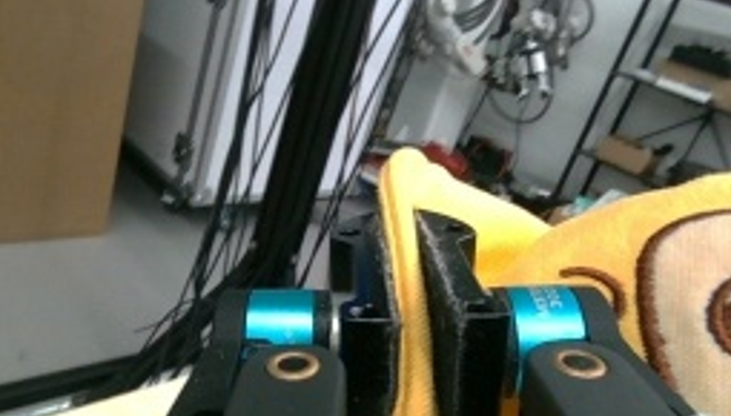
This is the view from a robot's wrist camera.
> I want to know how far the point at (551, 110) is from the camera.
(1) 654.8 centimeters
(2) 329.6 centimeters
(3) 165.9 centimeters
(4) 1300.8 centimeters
(2) 329.6 centimeters
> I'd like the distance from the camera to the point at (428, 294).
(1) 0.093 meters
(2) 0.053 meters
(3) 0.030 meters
(1) 0.093 meters
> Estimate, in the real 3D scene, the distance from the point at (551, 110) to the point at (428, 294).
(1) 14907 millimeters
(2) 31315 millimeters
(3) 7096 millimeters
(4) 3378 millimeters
(4) 3378 millimeters
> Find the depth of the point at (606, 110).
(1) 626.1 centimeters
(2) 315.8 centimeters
(2) 315.8 centimeters
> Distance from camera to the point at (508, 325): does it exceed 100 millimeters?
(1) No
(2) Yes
(1) No
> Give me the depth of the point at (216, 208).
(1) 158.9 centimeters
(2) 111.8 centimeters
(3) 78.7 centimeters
(2) 111.8 centimeters
